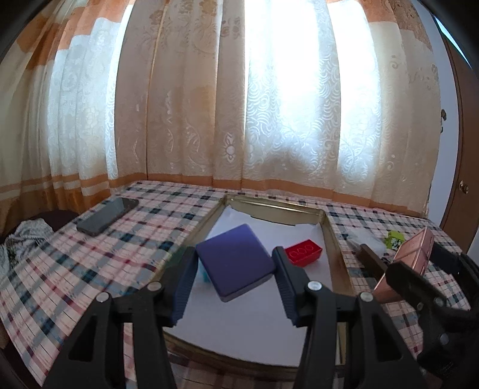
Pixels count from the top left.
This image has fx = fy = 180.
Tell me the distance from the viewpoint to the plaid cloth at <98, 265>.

20.7cm

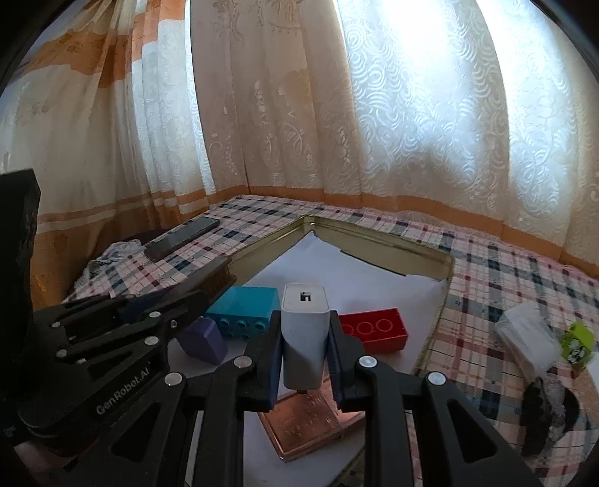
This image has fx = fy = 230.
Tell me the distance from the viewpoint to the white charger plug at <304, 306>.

9.9cm

